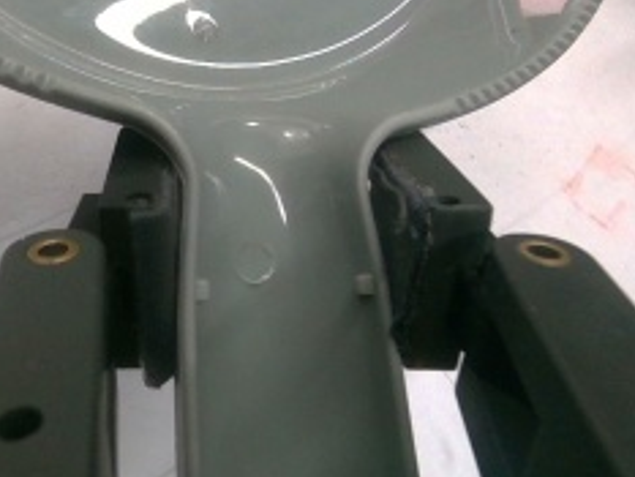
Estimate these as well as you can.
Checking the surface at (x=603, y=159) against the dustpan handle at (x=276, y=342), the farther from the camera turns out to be the surface at (x=603, y=159).
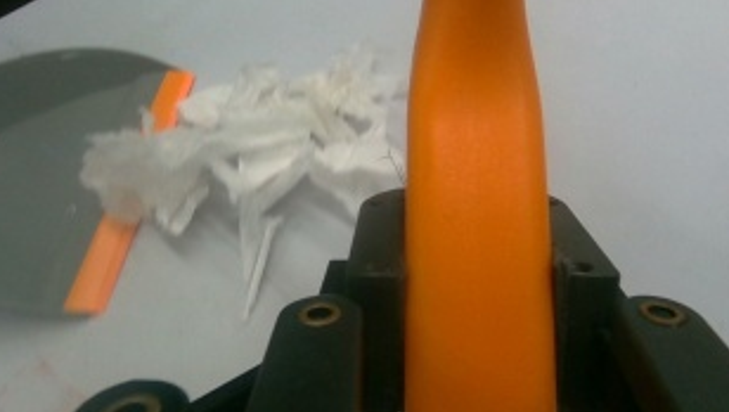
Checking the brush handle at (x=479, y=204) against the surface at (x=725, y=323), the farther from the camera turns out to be the surface at (x=725, y=323).
